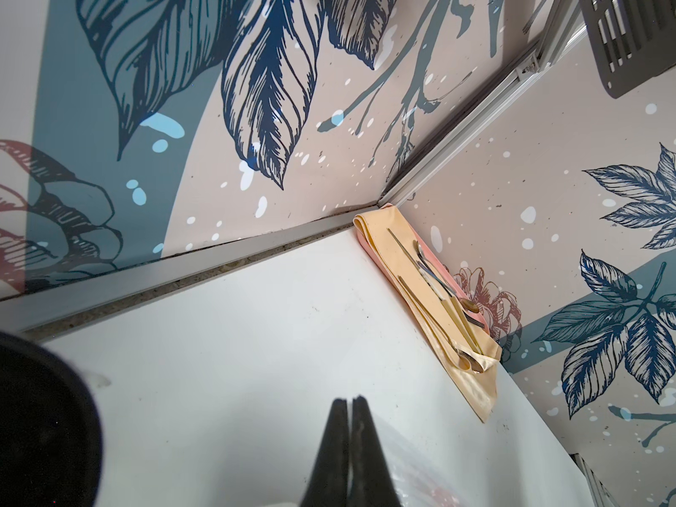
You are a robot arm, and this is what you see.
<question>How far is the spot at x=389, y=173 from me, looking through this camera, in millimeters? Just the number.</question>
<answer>673</answer>
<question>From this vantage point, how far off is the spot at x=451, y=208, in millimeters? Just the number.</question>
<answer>697</answer>
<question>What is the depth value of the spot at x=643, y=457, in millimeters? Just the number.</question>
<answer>623</answer>
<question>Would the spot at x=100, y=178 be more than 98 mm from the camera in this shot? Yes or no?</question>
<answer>yes</answer>
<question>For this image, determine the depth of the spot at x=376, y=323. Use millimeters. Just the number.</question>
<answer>406</answer>
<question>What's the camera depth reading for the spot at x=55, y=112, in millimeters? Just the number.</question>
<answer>140</answer>
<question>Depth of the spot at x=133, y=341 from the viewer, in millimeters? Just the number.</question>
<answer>198</answer>
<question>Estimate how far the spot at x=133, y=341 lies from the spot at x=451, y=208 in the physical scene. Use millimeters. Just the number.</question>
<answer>674</answer>
